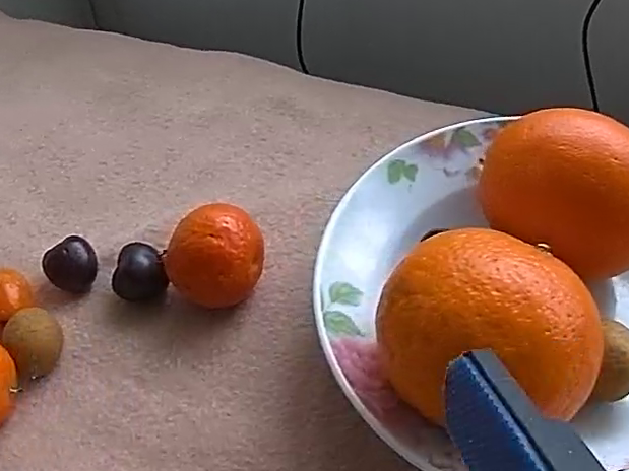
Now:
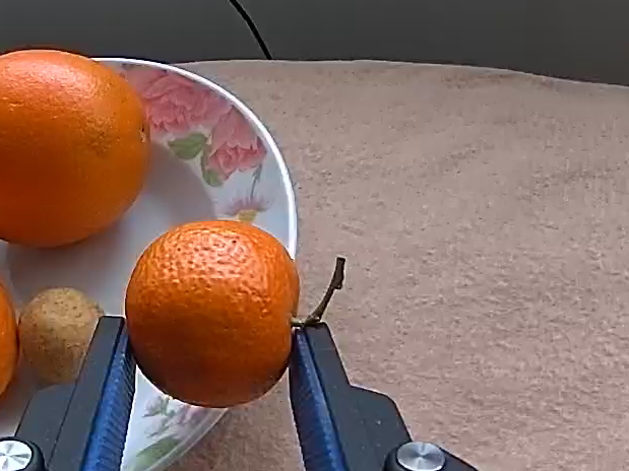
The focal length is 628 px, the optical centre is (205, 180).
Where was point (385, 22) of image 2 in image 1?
out of view
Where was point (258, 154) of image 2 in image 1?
out of view
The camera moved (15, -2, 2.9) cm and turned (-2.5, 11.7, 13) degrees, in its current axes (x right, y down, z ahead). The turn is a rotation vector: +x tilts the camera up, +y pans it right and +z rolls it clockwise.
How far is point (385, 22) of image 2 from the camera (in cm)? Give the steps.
Same point in image 1: out of view, so can't triangulate
Depth by eye: about 38.9 cm
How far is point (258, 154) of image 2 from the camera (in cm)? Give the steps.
Same point in image 1: out of view, so can't triangulate
Depth by eye: about 19.2 cm
